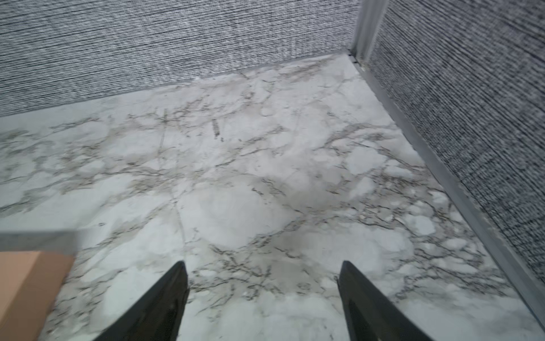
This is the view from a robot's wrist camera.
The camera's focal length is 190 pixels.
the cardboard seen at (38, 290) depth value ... 21.3 cm
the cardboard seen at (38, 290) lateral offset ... Left by 25.5 cm
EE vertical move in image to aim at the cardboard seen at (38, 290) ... Down
